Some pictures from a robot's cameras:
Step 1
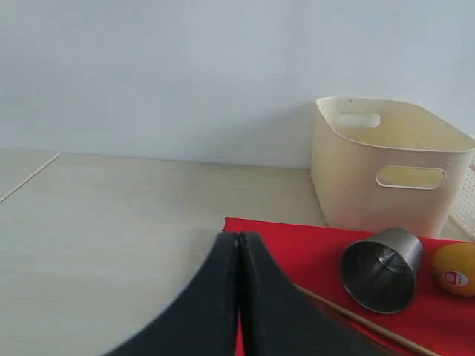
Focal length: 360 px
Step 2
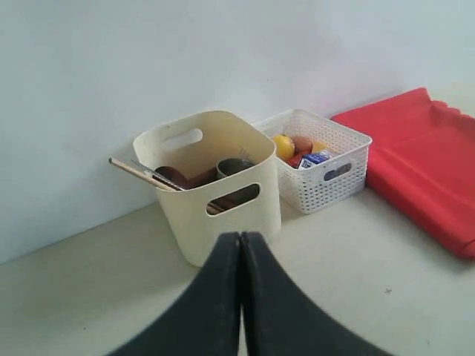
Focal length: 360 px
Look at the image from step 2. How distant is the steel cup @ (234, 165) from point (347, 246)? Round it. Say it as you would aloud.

twenty-one centimetres

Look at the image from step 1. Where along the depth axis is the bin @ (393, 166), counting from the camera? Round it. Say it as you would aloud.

forty-three centimetres

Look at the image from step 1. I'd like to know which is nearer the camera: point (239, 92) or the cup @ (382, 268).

the cup @ (382, 268)

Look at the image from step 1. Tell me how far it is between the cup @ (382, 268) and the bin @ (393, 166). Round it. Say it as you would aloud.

twelve centimetres

